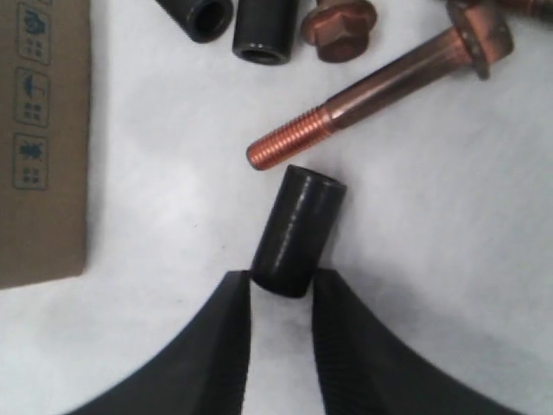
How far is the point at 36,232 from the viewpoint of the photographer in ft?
0.501

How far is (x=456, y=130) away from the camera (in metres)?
0.120

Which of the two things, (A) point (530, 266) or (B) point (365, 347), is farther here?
(A) point (530, 266)

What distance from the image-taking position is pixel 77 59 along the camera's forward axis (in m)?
0.157

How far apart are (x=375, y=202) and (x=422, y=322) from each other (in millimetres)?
37

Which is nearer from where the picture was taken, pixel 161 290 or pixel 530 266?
pixel 530 266

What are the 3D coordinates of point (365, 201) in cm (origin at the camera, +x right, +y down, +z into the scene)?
(2.7, 0.4, 13.0)

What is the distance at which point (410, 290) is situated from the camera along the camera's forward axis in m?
0.124

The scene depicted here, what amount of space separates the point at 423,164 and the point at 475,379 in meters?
0.060

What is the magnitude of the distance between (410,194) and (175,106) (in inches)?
3.54

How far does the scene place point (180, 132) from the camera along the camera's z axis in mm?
158

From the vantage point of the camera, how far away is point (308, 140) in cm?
13.2

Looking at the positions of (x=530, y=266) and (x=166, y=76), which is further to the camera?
(x=166, y=76)

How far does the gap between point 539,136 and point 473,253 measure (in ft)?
0.115

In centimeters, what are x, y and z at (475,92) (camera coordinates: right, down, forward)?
(5.5, -2.7, 11.9)

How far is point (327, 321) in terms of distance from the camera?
0.096 metres

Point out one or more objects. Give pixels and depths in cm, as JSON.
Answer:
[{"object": "copper bolt", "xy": [381, 86], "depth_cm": 12.0}, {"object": "black sleeve", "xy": [301, 231], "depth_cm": 11.9}]

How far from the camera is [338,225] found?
133mm
